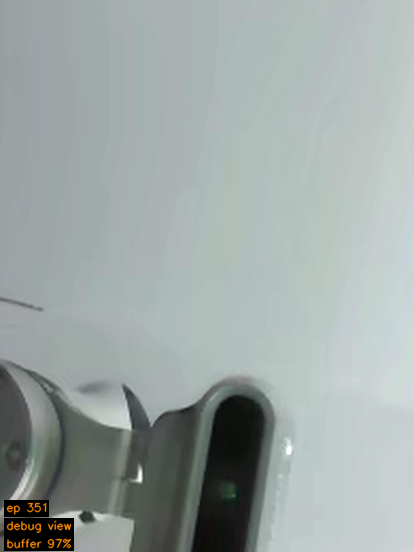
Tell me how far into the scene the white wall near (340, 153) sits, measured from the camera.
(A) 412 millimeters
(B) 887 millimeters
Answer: (B) 887 millimeters
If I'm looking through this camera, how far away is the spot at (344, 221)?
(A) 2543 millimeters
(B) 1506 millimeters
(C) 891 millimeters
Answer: (C) 891 millimeters
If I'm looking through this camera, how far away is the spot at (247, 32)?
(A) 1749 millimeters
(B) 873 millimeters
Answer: (B) 873 millimeters
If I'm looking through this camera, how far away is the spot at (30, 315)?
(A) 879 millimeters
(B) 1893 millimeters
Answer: (A) 879 millimeters
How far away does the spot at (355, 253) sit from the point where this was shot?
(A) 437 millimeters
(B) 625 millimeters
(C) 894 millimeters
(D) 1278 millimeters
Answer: (C) 894 millimeters
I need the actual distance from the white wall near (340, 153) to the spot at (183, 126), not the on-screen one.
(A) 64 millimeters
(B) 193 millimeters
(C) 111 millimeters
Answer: (C) 111 millimeters
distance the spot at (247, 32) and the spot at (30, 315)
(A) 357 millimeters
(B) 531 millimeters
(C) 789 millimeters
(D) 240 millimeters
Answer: (D) 240 millimeters
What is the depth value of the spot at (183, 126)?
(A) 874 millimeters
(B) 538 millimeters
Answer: (A) 874 millimeters
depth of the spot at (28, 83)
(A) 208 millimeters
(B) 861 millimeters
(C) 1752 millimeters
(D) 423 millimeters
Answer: (B) 861 millimeters
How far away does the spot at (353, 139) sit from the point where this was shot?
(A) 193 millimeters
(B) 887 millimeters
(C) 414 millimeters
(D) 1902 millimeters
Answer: (B) 887 millimeters
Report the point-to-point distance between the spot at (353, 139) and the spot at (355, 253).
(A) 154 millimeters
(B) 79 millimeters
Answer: (B) 79 millimeters
